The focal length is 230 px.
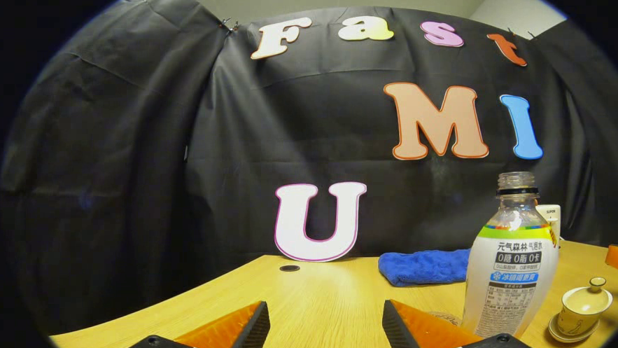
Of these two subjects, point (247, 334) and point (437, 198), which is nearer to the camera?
point (247, 334)

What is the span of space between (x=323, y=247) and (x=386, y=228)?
21.2 cm

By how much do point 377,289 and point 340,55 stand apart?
2.875 ft

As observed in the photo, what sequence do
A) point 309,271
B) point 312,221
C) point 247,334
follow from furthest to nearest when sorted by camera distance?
1. point 312,221
2. point 309,271
3. point 247,334

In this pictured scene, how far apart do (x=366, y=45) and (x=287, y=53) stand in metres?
0.32

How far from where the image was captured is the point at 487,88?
24.30 inches

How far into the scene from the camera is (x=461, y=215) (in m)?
0.58

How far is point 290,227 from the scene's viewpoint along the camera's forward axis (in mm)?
619

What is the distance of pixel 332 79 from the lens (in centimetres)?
74.1

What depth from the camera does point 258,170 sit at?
0.71 metres

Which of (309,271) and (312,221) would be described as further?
(312,221)

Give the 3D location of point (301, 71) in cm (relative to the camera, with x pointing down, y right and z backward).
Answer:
(-44.3, -3.6, -76.5)

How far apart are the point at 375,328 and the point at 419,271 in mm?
204

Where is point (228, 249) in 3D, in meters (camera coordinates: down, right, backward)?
(0.272, -0.269, -0.666)

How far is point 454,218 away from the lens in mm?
586

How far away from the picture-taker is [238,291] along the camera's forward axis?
0.34 metres

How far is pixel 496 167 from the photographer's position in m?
0.56
